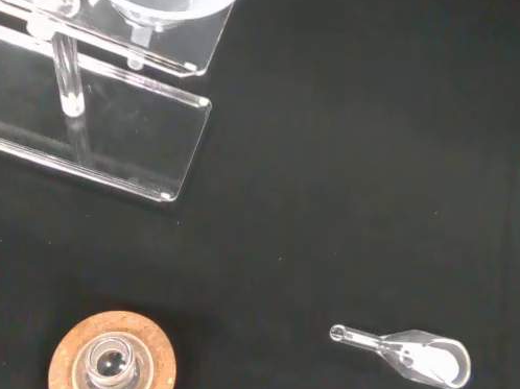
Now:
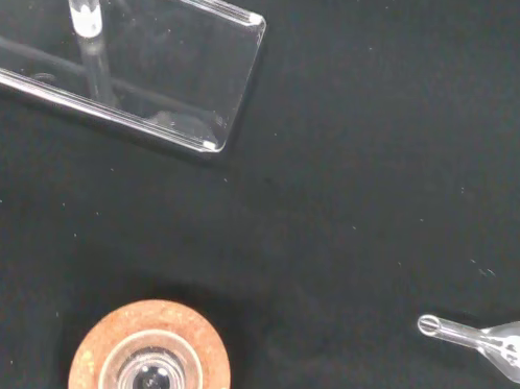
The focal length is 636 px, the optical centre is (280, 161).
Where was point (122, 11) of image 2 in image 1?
[100, 98]
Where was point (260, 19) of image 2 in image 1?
[207, 101]
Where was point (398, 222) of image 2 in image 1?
[314, 255]
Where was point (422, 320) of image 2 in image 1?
[332, 329]
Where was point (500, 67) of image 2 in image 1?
[395, 137]
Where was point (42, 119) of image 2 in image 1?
[35, 178]
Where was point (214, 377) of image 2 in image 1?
[163, 369]
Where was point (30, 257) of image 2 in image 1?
[22, 282]
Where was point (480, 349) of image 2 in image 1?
[379, 352]
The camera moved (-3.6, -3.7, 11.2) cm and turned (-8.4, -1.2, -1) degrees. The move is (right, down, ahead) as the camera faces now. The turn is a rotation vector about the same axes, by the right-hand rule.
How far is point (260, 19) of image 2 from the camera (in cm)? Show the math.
In image 1: (207, 101)
Lens distortion: small
Without the rotation = (207, 101) rotated by (8.4, 1.2, 1) degrees = (221, 4)
Disparity in x = 221 - 260 = -39 px
Pixels from centre = 221 - 280 = -59 px
Depth = (focal length × move right - pixels from centre × move ahead) / disparity = (636 × (-3.6) - (-59) × 11.2) / (-39) = (-2289.6 - (-660.8)) / (-39) = -1628.8 / (-39) = 41.8 cm
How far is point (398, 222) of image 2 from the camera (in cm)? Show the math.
In image 1: (314, 255)
Lens distortion: small
Without the rotation = (314, 255) rotated by (8.4, 1.2, 1) degrees = (326, 162)
Disparity in x = 326 - 398 = -72 px
Pixels from centre = 326 - 280 = 46 px
Depth = (focal length × move right - pixels from centre × move ahead) / disparity = (636 × (-3.6) - 46 × 11.2) / (-72) = (-2289.6 - 515.2) / (-72) = -2804.8 / (-72) = 39.0 cm
